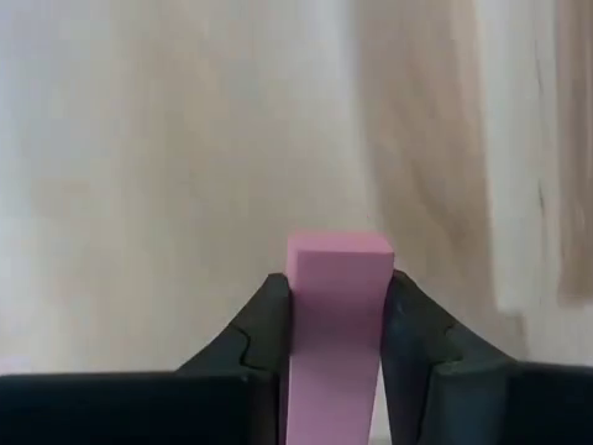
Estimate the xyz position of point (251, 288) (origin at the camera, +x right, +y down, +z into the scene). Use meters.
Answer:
(-0.016, 0.024, 0.144)

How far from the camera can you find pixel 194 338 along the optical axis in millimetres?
148

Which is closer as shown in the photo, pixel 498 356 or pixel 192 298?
pixel 498 356

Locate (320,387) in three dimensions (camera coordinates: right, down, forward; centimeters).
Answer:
(0.6, 3.9, 9.4)

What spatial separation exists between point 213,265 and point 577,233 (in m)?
0.129

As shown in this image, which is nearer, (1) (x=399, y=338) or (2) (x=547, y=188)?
(1) (x=399, y=338)

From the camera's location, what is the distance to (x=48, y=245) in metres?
0.140

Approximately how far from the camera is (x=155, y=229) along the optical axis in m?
0.139

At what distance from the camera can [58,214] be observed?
138mm

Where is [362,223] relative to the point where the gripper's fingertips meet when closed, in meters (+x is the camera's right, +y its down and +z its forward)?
(0.014, -0.020, 0.030)

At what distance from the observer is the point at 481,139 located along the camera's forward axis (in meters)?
0.134

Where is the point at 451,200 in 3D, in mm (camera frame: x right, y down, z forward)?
(53, -7, 138)

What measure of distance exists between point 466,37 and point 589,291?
3.94 inches

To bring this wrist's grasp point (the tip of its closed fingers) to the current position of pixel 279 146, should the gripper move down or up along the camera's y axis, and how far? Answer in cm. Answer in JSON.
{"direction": "up", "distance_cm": 4.5}

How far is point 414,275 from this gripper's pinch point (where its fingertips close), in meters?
0.048

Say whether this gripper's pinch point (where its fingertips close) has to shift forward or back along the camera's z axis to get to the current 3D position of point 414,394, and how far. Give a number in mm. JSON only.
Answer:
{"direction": "back", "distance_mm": 50}

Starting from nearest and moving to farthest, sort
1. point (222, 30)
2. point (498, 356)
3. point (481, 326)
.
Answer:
point (498, 356) → point (222, 30) → point (481, 326)

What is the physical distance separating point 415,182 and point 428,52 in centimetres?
4.1

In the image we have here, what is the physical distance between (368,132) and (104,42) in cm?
9.0

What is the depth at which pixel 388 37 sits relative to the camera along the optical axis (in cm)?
12.7

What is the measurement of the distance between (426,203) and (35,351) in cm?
15.5

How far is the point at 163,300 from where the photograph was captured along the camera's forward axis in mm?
145

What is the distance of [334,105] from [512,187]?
0.067m

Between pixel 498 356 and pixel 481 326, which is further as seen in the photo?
pixel 481 326

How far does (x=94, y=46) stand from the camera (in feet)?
0.415

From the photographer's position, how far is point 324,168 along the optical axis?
0.135 m

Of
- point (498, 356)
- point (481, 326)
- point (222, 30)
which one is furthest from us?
point (481, 326)
